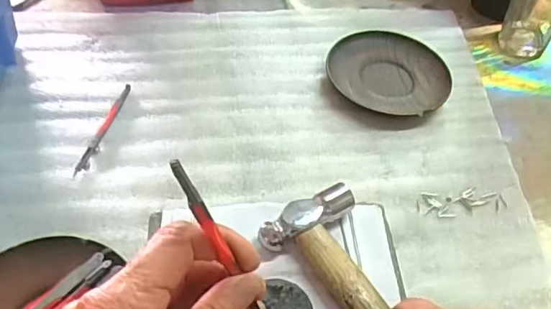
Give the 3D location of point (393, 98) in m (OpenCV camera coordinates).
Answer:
(0.108, -0.052, 0.499)

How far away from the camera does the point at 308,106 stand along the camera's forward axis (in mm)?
486

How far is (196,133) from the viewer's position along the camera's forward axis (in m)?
0.455

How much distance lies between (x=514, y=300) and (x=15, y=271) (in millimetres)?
335

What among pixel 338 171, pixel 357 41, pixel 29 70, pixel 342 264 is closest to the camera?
pixel 342 264

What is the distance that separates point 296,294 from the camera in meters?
0.280

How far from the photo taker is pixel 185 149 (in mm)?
443

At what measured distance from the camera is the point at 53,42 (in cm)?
52.4

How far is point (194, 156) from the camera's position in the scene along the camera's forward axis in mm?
439

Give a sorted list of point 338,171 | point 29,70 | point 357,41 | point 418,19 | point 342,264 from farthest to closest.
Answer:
point 418,19
point 357,41
point 29,70
point 338,171
point 342,264

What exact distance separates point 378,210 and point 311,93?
0.599ft

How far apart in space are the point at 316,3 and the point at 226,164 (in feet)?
0.873

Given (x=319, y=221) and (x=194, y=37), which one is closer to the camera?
(x=319, y=221)

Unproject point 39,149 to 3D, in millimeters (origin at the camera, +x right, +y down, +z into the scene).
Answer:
(-186, -4, 430)

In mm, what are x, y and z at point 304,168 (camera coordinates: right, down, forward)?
(23, 11, 438)

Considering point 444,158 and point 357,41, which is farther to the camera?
point 357,41

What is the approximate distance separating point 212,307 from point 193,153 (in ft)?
0.741

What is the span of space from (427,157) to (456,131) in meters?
0.046

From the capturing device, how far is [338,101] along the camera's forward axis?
1.627 feet

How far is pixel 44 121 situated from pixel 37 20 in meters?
0.147

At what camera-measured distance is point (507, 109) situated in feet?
1.673

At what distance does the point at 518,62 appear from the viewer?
57.2cm
